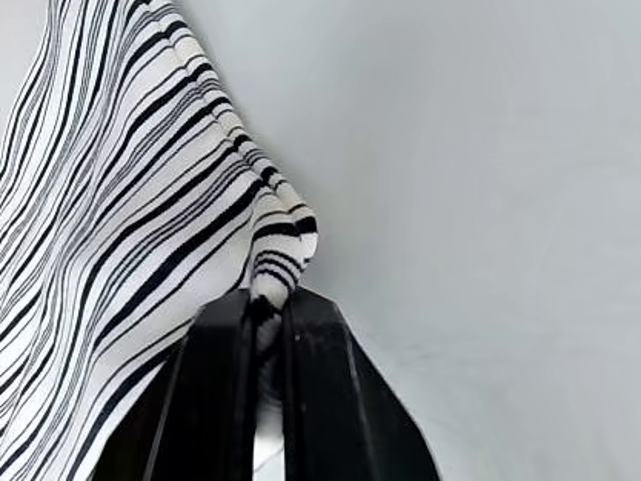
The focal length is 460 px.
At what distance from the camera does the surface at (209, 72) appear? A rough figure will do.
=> around 16 centimeters
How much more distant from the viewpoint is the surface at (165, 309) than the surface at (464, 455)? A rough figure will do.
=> around 5 centimeters
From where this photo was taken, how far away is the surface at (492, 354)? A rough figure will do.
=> around 9 centimeters
